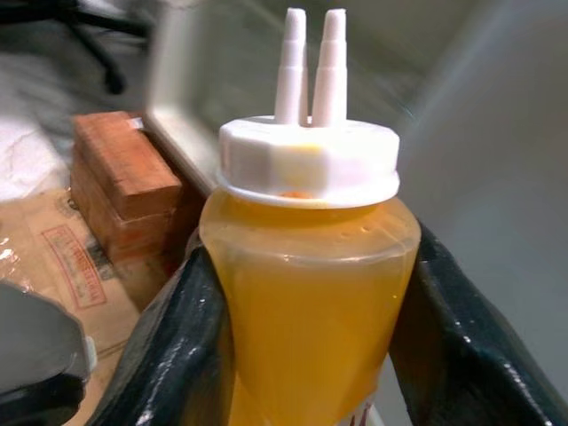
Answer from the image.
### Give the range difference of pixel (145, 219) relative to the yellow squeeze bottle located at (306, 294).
Estimated 0.547 metres.

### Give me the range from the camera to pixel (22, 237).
Looks like 0.639 metres.

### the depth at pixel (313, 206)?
I'd estimate 0.060 metres.

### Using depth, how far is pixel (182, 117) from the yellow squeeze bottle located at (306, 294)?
They're about 0.629 metres apart.

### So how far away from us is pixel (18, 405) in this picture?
About 0.225 metres from the camera.

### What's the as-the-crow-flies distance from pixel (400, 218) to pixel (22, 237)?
Estimated: 0.753 metres.

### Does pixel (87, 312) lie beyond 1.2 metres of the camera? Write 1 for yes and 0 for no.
0

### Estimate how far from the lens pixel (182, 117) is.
0.635 metres from the camera.

